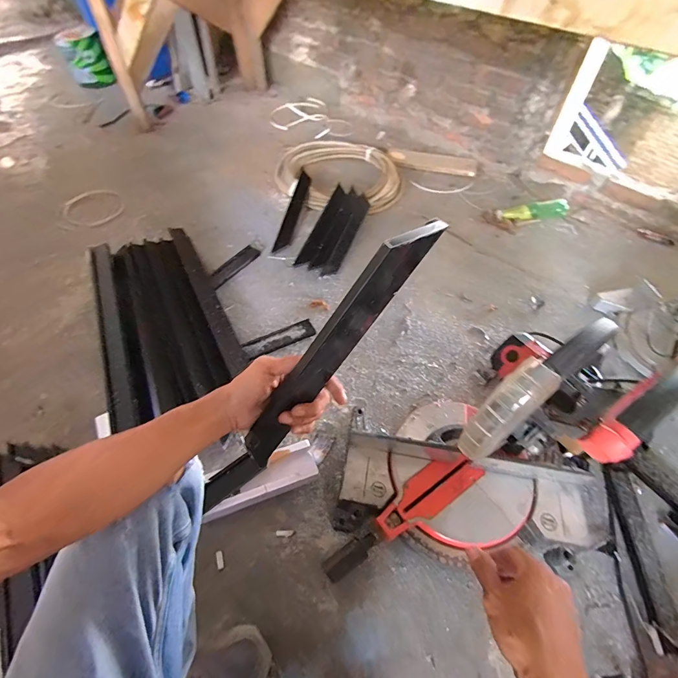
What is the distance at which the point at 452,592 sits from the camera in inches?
25.38

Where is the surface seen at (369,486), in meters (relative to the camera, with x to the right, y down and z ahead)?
(0.056, 0.270, 0.681)

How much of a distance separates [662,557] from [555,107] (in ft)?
4.150

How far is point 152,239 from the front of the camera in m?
1.109

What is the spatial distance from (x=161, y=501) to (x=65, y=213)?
1202 mm

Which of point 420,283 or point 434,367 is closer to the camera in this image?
point 434,367

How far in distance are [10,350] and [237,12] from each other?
4.871 feet

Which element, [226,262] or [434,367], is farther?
[226,262]

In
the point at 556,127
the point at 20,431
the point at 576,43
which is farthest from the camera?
the point at 556,127

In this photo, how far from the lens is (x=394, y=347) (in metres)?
0.947

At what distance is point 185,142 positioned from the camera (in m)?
1.466

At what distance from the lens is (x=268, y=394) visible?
1.447 feet

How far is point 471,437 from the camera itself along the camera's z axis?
0.493m

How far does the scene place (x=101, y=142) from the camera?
1.456 m

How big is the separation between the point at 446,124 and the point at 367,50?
418 mm

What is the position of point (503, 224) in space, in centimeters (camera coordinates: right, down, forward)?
(53.9, -37.7, 121.9)

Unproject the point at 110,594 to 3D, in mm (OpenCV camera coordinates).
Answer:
(-239, 267, 388)

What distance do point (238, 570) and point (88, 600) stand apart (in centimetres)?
31.1

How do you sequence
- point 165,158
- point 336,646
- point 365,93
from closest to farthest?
point 336,646 → point 165,158 → point 365,93

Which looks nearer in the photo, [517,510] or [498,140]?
[517,510]

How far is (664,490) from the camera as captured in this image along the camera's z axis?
0.746m

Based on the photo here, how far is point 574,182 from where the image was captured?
1.271 m

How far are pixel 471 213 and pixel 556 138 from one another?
39.2 cm
